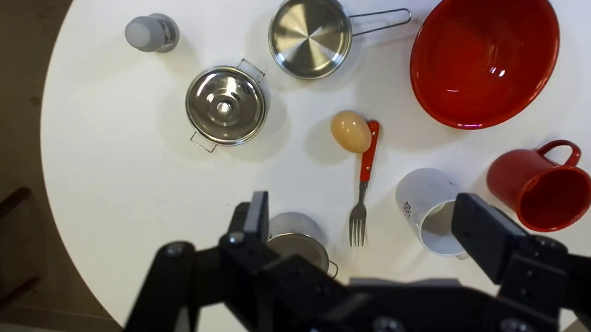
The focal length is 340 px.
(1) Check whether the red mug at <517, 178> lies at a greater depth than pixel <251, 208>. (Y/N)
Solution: Y
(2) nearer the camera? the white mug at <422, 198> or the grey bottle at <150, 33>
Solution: the grey bottle
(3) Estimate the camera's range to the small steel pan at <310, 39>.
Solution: 40.9 centimetres
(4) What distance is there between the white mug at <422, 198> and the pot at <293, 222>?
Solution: 18.1 centimetres
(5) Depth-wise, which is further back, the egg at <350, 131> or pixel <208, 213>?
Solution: pixel <208, 213>
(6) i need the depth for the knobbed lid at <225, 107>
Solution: 42.1 centimetres
